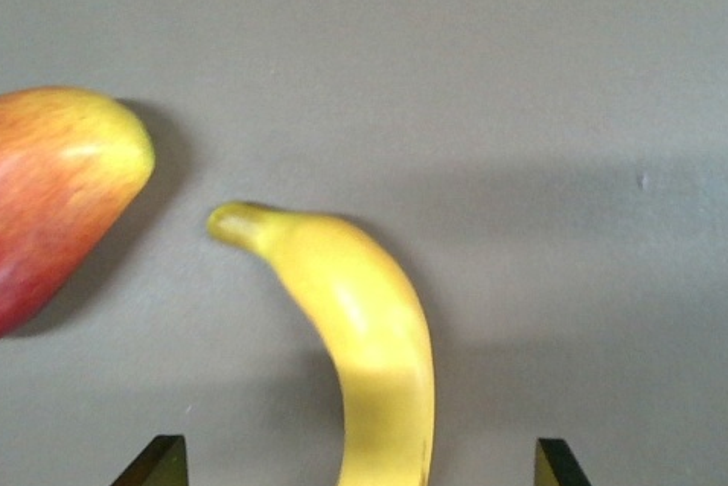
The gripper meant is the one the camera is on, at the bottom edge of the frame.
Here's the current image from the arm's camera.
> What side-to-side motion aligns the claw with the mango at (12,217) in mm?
left: 113
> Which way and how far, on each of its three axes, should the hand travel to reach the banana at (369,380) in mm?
right: 0, up: 12 and forward: 44
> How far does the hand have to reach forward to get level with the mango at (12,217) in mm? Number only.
30
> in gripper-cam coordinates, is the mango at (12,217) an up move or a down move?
up
